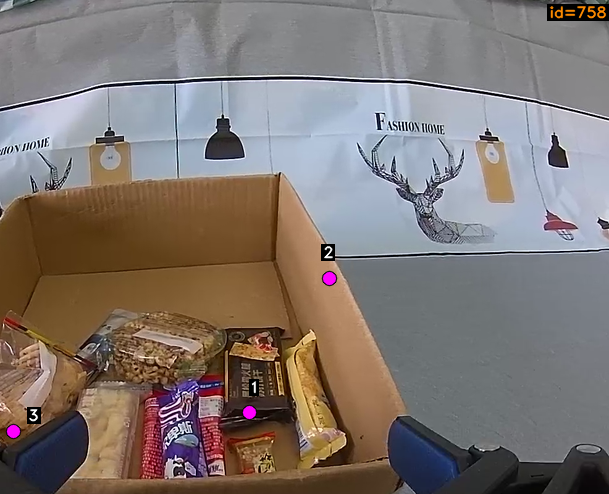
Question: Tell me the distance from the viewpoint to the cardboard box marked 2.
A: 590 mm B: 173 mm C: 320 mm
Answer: C

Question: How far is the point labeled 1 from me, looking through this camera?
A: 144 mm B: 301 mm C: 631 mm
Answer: B

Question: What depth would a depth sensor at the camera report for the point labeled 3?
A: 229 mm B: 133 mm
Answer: A

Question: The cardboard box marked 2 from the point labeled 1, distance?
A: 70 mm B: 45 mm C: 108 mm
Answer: C

